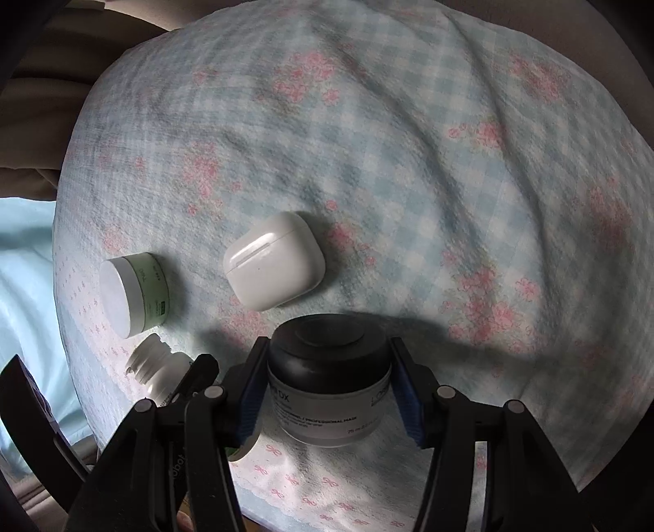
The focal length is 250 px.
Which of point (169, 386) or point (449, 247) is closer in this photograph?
point (449, 247)

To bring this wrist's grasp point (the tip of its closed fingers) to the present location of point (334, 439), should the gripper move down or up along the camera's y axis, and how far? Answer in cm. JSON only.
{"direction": "down", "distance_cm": 3.1}

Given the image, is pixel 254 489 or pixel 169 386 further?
pixel 254 489

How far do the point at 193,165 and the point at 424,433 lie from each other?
19.6 cm

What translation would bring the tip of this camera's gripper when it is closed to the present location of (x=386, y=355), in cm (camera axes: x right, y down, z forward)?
(2.3, -0.6, -3.3)

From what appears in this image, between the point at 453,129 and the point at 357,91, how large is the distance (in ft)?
0.174

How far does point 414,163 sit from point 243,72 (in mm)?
132

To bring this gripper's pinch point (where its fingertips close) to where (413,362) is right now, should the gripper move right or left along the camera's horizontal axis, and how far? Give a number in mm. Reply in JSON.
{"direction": "right", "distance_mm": 34}

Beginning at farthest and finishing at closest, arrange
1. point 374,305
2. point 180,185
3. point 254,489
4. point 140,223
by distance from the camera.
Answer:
point 254,489
point 140,223
point 180,185
point 374,305

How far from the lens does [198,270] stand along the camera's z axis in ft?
0.536

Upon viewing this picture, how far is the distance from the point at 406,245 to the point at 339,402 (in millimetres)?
78

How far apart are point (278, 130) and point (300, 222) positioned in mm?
59

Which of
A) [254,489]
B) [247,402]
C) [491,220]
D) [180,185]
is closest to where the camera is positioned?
[247,402]

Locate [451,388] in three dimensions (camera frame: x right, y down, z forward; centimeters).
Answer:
(4.3, 3.8, 7.3)

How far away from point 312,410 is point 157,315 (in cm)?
16.5

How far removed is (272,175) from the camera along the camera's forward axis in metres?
0.130

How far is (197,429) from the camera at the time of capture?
55 millimetres

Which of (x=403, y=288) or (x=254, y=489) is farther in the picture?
(x=254, y=489)

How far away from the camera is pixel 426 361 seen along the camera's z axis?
0.122 m

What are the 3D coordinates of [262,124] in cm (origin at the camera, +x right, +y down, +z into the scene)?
(-3.9, -9.3, 12.5)

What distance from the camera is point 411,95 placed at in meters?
0.099

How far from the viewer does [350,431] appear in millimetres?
89

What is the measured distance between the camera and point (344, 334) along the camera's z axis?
102mm

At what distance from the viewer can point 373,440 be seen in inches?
5.66

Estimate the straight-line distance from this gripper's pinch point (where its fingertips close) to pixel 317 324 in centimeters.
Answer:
2.5

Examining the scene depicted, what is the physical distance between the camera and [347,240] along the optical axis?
127mm

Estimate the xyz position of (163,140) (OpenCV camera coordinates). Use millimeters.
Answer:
(-135, -114, 150)
